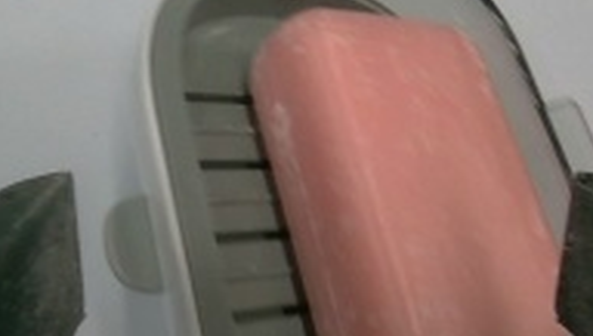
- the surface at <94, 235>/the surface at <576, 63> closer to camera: the surface at <94, 235>
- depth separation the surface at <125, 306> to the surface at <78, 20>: 3.3cm
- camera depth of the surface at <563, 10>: 21.6cm
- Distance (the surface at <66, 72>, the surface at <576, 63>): 15.5cm
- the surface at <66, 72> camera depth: 19.9cm
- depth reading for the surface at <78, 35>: 20.5cm
